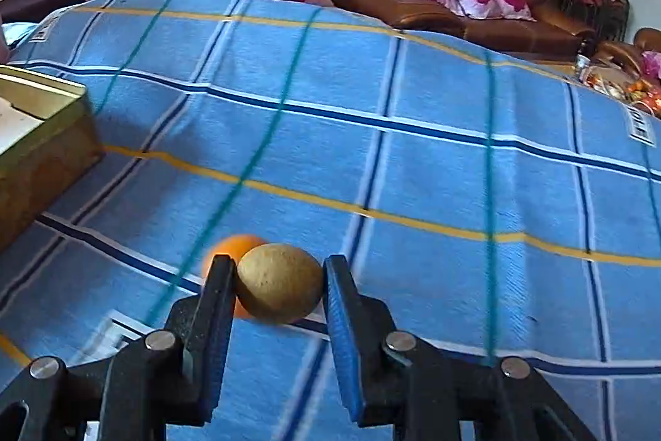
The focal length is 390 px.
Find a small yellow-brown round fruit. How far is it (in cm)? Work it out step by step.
Pixel: (279, 289)
Edges: (238, 283), (322, 283)
Size in pixels = 322 - 238 = 84 px
Physical size ~ 2.4 cm
Distance = focal length * physical size / size in pixels = 390 * 2.4 / 84 = 11.1 cm
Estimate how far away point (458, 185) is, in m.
0.230
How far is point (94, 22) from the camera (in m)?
0.364
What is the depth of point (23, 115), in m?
0.293
